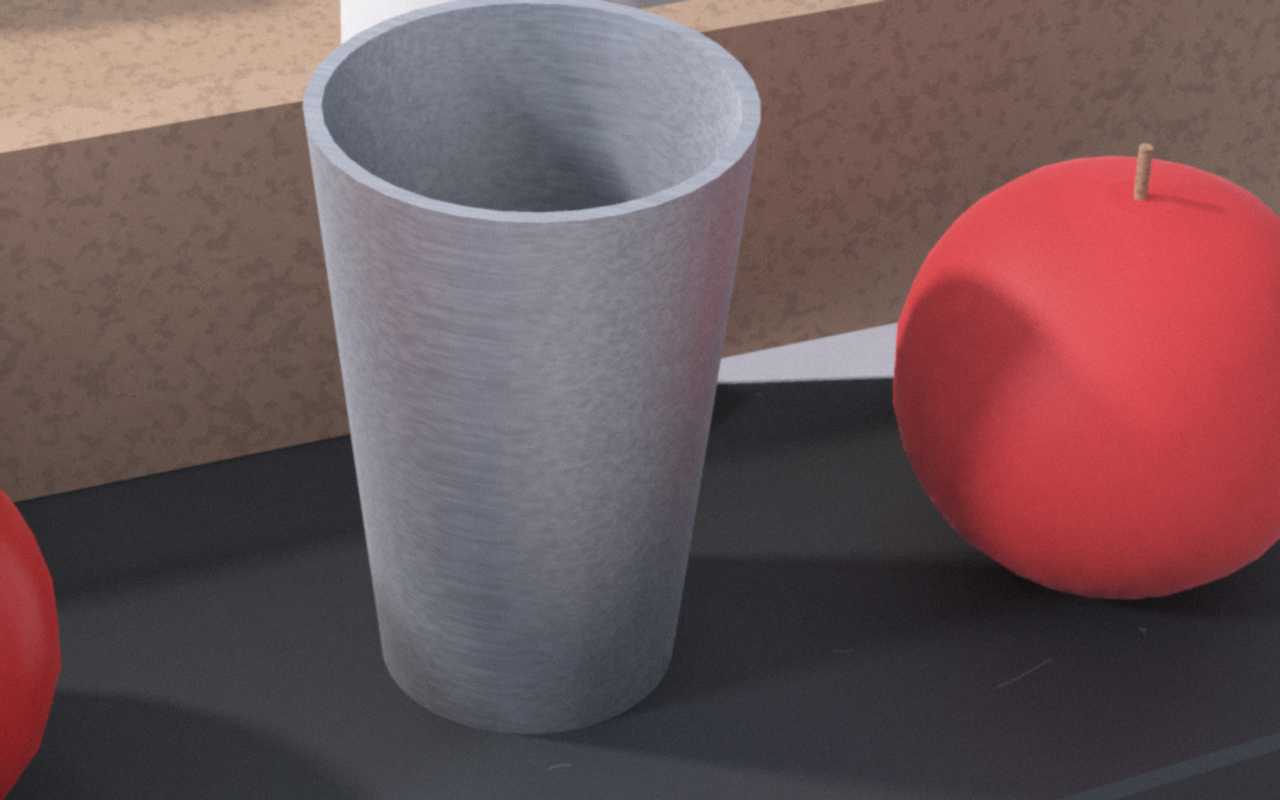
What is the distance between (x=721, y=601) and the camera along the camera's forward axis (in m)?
0.68

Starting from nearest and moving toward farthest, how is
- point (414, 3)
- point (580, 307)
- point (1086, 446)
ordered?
point (580, 307)
point (1086, 446)
point (414, 3)

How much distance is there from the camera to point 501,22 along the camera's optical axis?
640 mm

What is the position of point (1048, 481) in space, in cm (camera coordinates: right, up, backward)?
(7.0, -1.4, -64.8)

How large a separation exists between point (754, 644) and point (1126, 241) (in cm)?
9.8

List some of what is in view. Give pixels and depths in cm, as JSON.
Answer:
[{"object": "cup", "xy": [530, 336], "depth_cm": 59.5}]

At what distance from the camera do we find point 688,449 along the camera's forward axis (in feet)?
2.07

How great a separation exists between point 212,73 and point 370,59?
21.2cm

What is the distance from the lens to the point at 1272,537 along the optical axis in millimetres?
665

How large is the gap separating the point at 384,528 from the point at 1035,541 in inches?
4.50

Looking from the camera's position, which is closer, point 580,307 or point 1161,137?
point 580,307

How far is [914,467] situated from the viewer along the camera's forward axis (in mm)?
677

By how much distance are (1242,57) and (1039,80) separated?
0.152 feet

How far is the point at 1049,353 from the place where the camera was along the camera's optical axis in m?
0.64

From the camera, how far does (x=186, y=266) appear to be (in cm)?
69.0

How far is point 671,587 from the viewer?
0.65 metres

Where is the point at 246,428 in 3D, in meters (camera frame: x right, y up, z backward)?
(-0.075, -0.005, -0.715)
